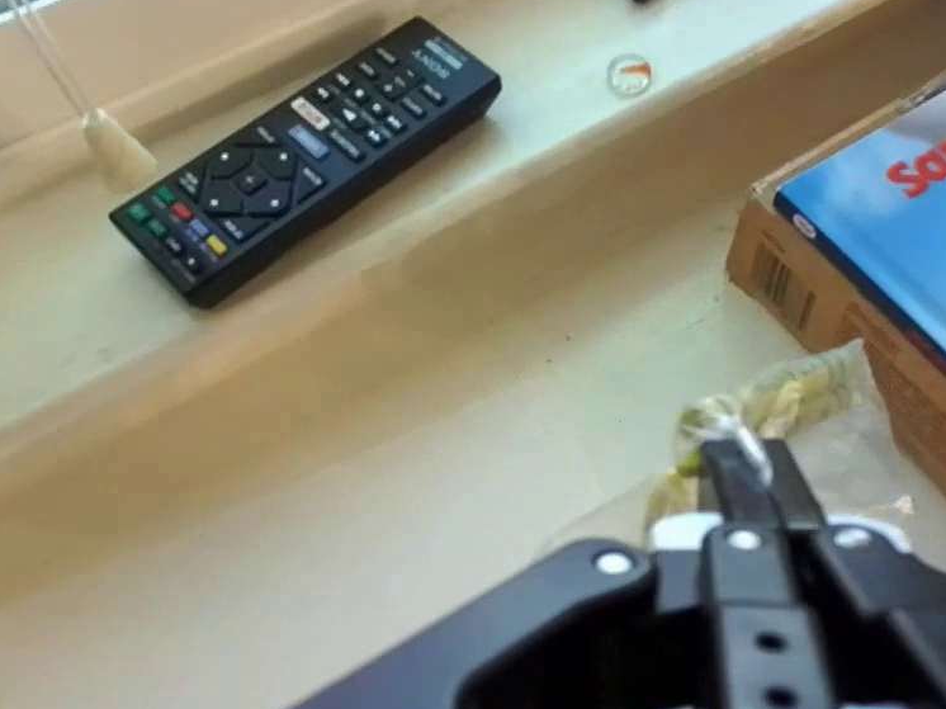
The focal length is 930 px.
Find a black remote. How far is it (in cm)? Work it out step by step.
Position in the image: (217, 220)
Edges: (153, 264), (470, 53)
Span in the image = sqrt((470 - 153)^2 + (264 - 53)^2) = 381 px
True span: about 13.0 cm
Distance from the camera = focal length * true span / span in the image = 930 * 13.0 / 381 = 31.7 cm
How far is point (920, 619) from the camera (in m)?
0.10
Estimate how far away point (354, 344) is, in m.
0.38
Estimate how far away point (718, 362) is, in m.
0.38
